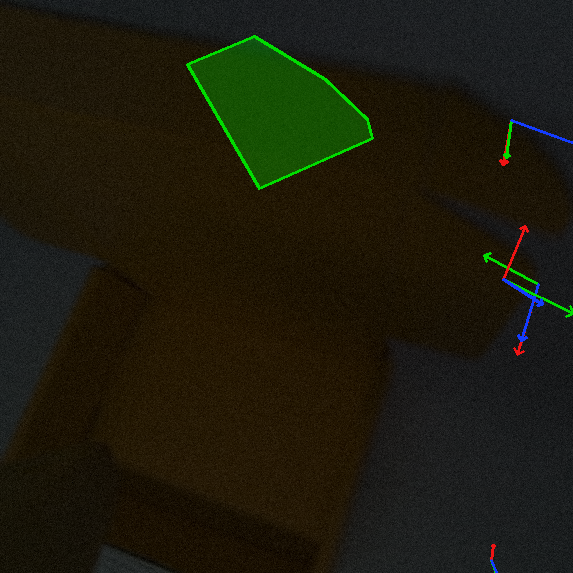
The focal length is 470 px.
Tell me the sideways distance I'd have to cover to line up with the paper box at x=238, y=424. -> left by 5.3cm
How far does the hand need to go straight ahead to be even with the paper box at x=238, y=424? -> 11.0cm
